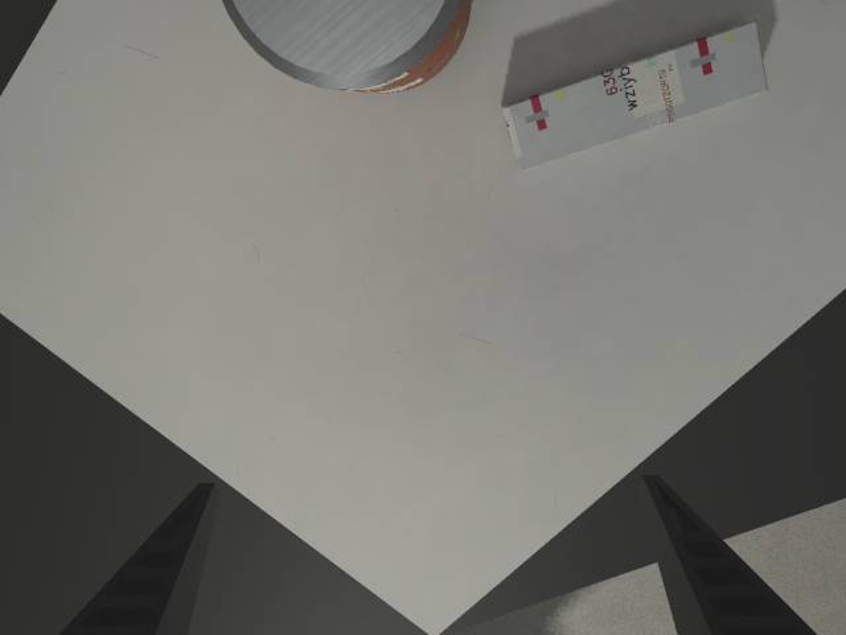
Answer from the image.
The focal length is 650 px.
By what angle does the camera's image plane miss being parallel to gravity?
71°.
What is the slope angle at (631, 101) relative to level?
0°.
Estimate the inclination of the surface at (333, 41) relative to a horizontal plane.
0°.
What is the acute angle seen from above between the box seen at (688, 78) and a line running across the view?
19°.
